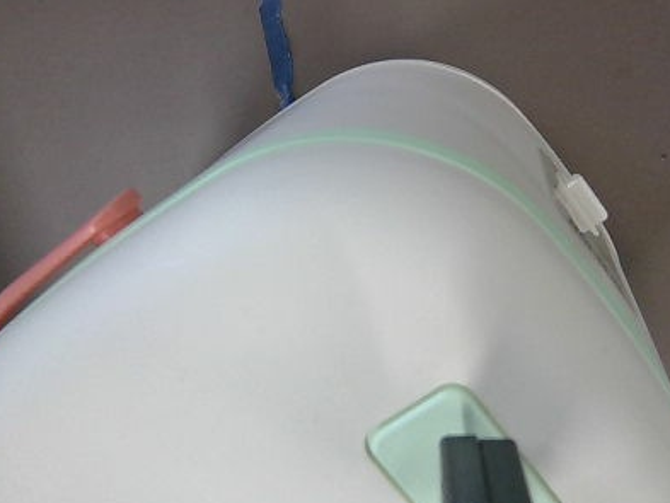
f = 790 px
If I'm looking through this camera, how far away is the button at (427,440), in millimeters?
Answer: 159mm
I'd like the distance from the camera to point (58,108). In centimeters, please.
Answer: 34.8cm
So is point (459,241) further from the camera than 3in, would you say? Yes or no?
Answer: yes
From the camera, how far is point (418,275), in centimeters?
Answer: 15.5cm
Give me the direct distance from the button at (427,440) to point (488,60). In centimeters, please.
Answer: 18.5cm
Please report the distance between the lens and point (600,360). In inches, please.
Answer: 6.5in
